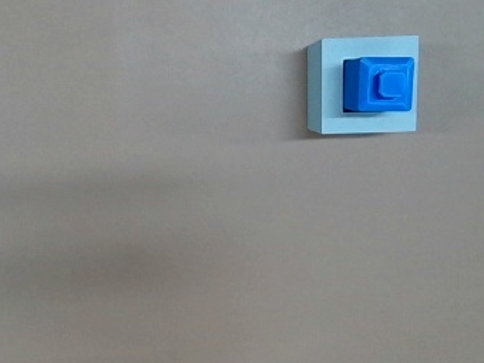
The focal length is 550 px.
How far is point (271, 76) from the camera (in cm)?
59.7
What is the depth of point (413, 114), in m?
0.52
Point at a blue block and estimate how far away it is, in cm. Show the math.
Location: (332, 54)
Edges: (363, 37), (363, 133)
Size in pixels = 133 - 37 = 96 px
Actual size ≈ 9.0 cm
Distance = focal length × actual size / size in pixels = 550 × 9.0 / 96 = 51.6 cm
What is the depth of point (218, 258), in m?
0.63
